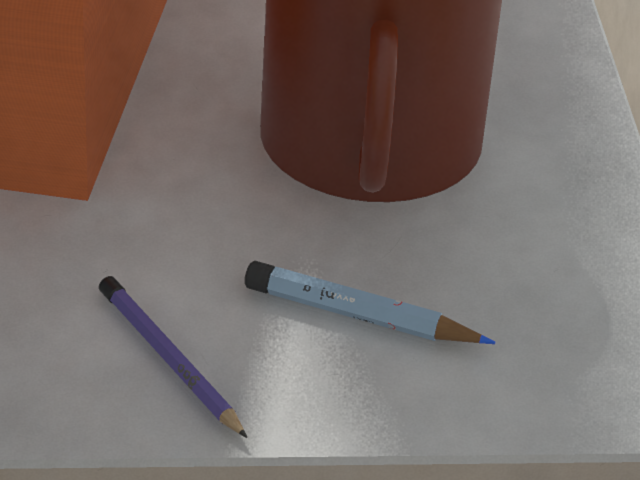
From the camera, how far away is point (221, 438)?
0.630 metres

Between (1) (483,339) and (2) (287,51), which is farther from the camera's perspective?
(2) (287,51)

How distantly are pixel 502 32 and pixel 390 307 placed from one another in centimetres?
20.6

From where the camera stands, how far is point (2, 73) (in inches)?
27.28

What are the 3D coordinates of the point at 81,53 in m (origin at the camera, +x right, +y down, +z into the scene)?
(-0.085, -0.067, 0.682)

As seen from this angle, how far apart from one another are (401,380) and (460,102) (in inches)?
4.74

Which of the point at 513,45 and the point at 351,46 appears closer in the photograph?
the point at 351,46

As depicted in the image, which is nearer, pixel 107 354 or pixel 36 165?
pixel 107 354

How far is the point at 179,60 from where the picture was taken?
2.631ft

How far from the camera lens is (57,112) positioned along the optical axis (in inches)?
27.57

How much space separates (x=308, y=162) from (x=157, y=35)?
0.121 m

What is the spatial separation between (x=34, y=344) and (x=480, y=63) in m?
0.197

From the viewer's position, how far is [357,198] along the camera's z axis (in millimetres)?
733

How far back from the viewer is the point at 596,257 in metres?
0.715

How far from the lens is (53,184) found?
0.722 meters

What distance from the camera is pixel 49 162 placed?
2.347 ft

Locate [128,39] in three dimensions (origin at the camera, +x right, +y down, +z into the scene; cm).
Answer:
(-7.6, -8.0, 76.1)
